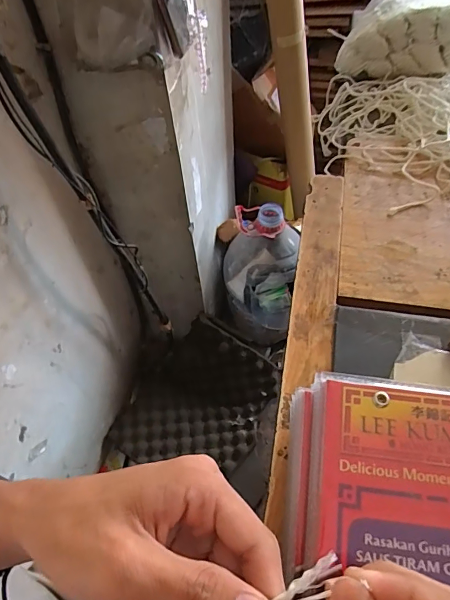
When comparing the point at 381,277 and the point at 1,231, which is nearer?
the point at 381,277

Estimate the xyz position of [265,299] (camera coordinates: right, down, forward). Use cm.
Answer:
(11.1, 0.0, 115.1)

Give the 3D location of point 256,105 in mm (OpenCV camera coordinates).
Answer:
(92, -547, 1245)

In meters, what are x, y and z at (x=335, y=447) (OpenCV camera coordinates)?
(0.057, 0.076, 0.211)

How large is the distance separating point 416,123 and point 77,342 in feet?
2.447

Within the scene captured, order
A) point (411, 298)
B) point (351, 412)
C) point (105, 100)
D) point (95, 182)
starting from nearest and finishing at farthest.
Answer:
point (351, 412) < point (411, 298) < point (105, 100) < point (95, 182)

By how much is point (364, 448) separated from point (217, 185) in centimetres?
97.5

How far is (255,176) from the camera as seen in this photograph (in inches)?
54.09

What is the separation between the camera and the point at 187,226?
94.7 centimetres

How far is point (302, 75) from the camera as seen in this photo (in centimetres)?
116.5

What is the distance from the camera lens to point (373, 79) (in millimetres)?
564

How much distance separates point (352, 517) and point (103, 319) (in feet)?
2.960

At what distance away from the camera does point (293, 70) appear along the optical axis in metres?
1.133

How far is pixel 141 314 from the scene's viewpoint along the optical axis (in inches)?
45.82

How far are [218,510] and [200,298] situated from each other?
95.1cm

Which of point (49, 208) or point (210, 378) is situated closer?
point (49, 208)

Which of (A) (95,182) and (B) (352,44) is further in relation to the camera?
(A) (95,182)

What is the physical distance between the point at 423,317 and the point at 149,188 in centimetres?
67.8

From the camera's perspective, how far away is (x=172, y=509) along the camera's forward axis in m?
0.174

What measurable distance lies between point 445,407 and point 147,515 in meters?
0.158

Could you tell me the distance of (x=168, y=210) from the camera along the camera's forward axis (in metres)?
0.932

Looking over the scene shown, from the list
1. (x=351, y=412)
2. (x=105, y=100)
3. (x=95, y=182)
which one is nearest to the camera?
(x=351, y=412)

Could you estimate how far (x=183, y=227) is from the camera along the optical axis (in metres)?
0.957
